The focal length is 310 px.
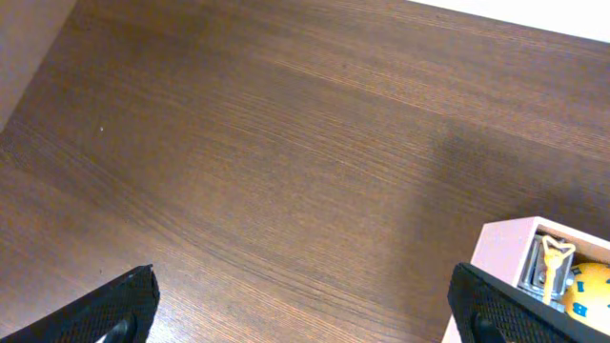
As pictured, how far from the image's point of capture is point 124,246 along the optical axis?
409mm

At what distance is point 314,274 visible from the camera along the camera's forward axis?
1.195 feet

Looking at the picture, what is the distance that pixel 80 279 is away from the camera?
407 millimetres

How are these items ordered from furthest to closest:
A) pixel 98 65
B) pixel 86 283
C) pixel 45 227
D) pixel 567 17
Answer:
pixel 98 65 > pixel 45 227 > pixel 86 283 > pixel 567 17

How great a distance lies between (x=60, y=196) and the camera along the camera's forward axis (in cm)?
44.0

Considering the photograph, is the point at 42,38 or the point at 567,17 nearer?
the point at 567,17

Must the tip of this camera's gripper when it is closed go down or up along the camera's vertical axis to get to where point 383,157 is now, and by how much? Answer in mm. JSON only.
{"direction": "up", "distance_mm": 51}

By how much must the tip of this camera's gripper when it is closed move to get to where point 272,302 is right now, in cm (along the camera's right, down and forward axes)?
(-3.8, 12.0, 26.9)

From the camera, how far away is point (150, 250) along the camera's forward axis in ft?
1.318

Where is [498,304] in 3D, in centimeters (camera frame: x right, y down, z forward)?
(4.6, 3.1, 7.3)

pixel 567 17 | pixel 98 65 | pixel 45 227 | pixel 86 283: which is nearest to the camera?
pixel 567 17

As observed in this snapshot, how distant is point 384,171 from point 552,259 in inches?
7.10

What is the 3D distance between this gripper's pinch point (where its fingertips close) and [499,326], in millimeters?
52

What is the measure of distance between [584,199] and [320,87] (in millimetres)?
332

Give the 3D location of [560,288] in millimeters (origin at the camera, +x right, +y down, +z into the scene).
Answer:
(217, 99, 260)

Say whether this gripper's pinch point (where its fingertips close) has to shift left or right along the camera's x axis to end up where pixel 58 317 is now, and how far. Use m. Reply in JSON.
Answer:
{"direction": "left", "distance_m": 0.050}

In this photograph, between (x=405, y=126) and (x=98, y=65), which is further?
(x=98, y=65)

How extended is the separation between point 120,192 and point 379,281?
0.363m

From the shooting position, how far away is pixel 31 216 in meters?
0.440

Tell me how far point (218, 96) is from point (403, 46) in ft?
0.863

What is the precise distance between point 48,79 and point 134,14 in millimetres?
174

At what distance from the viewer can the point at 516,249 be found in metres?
0.258

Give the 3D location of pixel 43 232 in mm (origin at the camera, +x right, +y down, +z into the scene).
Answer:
(-370, 86, 432)

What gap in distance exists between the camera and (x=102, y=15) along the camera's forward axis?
50.7cm

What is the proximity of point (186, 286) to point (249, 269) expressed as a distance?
8.4 centimetres

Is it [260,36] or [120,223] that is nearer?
[120,223]

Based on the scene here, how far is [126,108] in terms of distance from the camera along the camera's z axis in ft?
1.502
